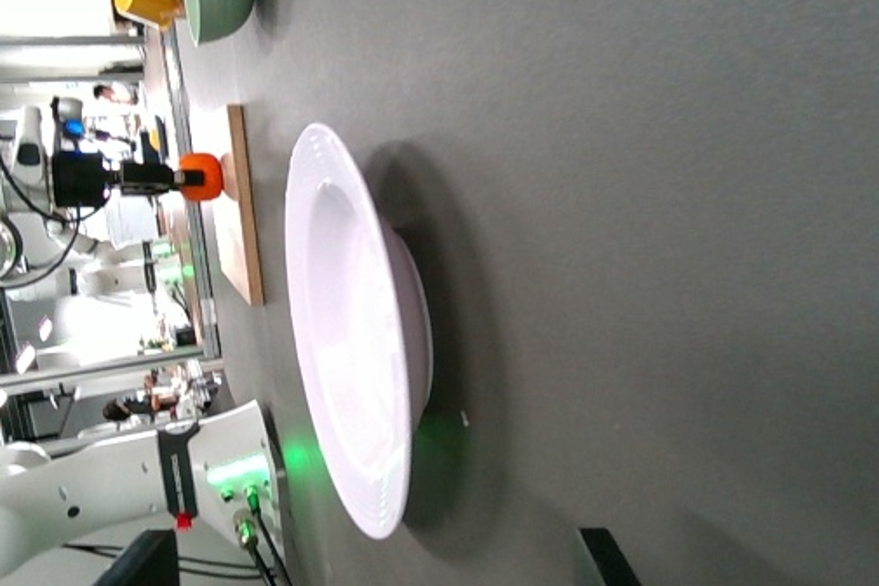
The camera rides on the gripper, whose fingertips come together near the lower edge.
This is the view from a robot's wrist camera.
<question>The plate at (357, 298), left or right of the fingertips, and how much, in centimeters?</question>
<answer>1.6 cm left.</answer>
<question>Looking through the wrist camera, do I go up or down to face the plate at (357, 298) head-on?
Options: down | up</question>
<answer>up</answer>
<question>Measured only along the gripper's pointing direction, how far away from the fingertips is the plate at (357, 298)?
Options: 13.1 cm | 23.7 cm | 7.2 cm | 43.0 cm</question>
<answer>23.7 cm</answer>
